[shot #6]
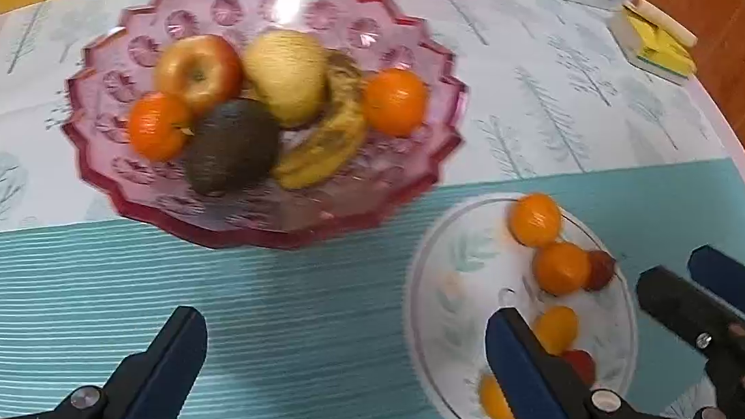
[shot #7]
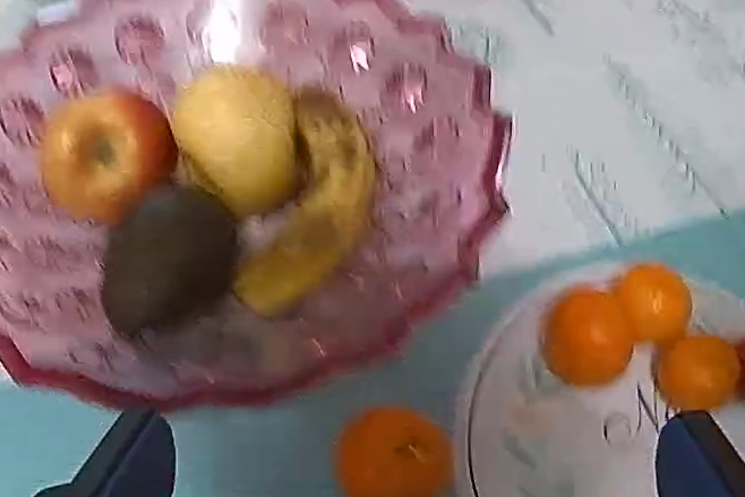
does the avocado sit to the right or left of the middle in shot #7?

Left.

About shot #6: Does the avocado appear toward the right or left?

Left.

